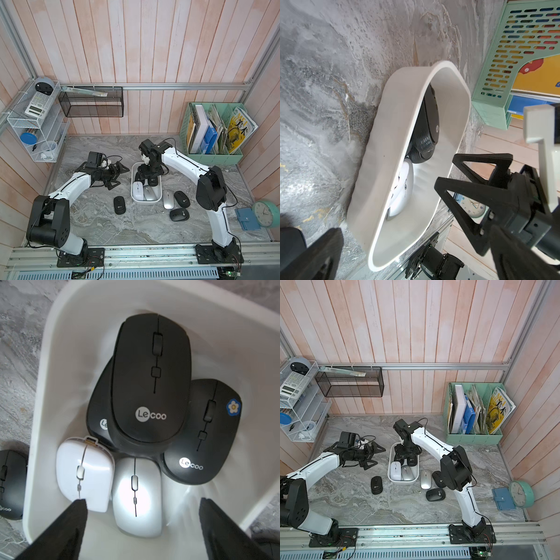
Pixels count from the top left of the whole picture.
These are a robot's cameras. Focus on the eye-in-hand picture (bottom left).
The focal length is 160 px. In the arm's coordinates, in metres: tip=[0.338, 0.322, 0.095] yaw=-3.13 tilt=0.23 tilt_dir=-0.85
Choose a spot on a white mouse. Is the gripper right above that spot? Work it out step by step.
White mouse: at (84, 471)
Going straight down, the gripper lands at: (154, 456)
Offset right in the picture ≈ -0.059 m
Offset up in the picture ≈ -0.005 m
Picture right, in the arm's axes = (cos(yaw), sin(yaw)) = (cos(-3.13), sin(-3.13)) = (-1.000, -0.012)
Picture up, in the arm's axes = (-sin(yaw), cos(yaw)) = (0.012, -1.000)
Move = offset right × picture right + offset up × picture up = -0.059 × (-1.000, -0.012) + (-0.005) × (0.012, -1.000) = (0.059, 0.006) m
Target = tip + move = (0.338, 0.322) + (0.059, 0.006) = (0.397, 0.328) m
Length of the move = √(0.059² + 0.006²) = 0.059 m
Lined up (within 0.02 m)? 0.059 ≥ 0.02, so no
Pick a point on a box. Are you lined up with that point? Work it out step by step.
Box: at (33, 450)
Going straight down, the gripper lands at: (154, 456)
Offset right in the picture ≈ -0.085 m
Offset up in the picture ≈ 0.023 m
Picture right, in the arm's axes = (cos(yaw), sin(yaw)) = (cos(-3.13), sin(-3.13)) = (-1.000, -0.012)
Picture up, in the arm's axes = (-sin(yaw), cos(yaw)) = (0.012, -1.000)
Move = offset right × picture right + offset up × picture up = -0.085 × (-1.000, -0.012) + 0.023 × (0.012, -1.000) = (0.085, -0.022) m
Target = tip + move = (0.338, 0.322) + (0.085, -0.022) = (0.423, 0.300) m
Length of the move = √(0.085² + (-0.022)²) = 0.088 m
Lined up (within 0.02 m)? 0.088 ≥ 0.02, so no
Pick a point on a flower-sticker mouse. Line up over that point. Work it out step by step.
Flower-sticker mouse: at (203, 435)
Going straight down, the gripper lands at: (154, 456)
Offset right in the picture ≈ 0.040 m
Offset up in the picture ≈ 0.027 m
Picture right, in the arm's axes = (cos(yaw), sin(yaw)) = (cos(-3.13), sin(-3.13)) = (-1.000, -0.012)
Picture up, in the arm's axes = (-sin(yaw), cos(yaw)) = (0.012, -1.000)
Move = offset right × picture right + offset up × picture up = 0.040 × (-1.000, -0.012) + 0.027 × (0.012, -1.000) = (-0.040, -0.027) m
Target = tip + move = (0.338, 0.322) + (-0.040, -0.027) = (0.298, 0.295) m
Length of the move = √((-0.040)² + (-0.027)²) = 0.048 m
Already lined up (within 0.02 m)? 0.048 ≥ 0.02, so no
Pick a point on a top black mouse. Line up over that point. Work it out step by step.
Top black mouse: at (152, 381)
Going straight down, the gripper lands at: (154, 456)
Offset right in the picture ≈ 0.001 m
Offset up in the picture ≈ 0.068 m
Picture right, in the arm's axes = (cos(yaw), sin(yaw)) = (cos(-3.13), sin(-3.13)) = (-1.000, -0.012)
Picture up, in the arm's axes = (-sin(yaw), cos(yaw)) = (0.012, -1.000)
Move = offset right × picture right + offset up × picture up = 0.001 × (-1.000, -0.012) + 0.068 × (0.012, -1.000) = (0.000, -0.068) m
Target = tip + move = (0.338, 0.322) + (0.000, -0.068) = (0.338, 0.254) m
Length of the move = √(0.000² + (-0.068)²) = 0.068 m
Already lined up (within 0.02 m)? 0.068 ≥ 0.02, so no
